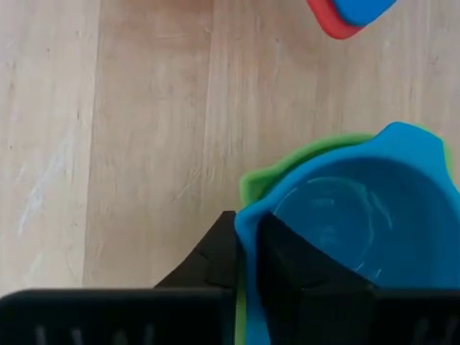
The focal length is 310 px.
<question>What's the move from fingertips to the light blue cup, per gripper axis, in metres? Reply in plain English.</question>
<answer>To get to the light blue cup: 0.039 meters to the right, 0.013 meters up and 0.005 meters back.</answer>
